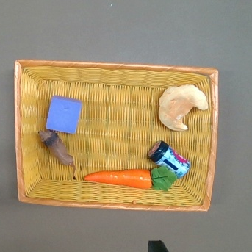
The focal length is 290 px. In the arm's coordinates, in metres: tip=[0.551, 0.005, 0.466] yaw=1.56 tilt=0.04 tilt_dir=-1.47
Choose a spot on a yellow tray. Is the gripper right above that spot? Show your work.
Yellow tray: pixel (18, 134)
Spot straight below the gripper: (87, 144)
Gap right in the picture ≈ -0.132 m
Gap up in the picture ≈ 0.030 m
Picture right, in the arm's axes = (cos(yaw), sin(yaw)) = (cos(1.56), sin(1.56)) = (0.011, 1.000)
Picture up, in the arm's axes = (-sin(yaw), cos(yaw)) = (-1.000, 0.011)
Move = gap right × picture right + gap up × picture up = -0.132 × (0.011, 1.000) + 0.030 × (-1.000, 0.011) = (-0.031, -0.132) m
Target = tip + move = (0.551, 0.005) + (-0.031, -0.132) = (0.520, -0.127) m
Length of the move = √((-0.031)² + (-0.132)²) = 0.136 m
Lined up (within 0.02 m)? 0.136 ≥ 0.02, so no
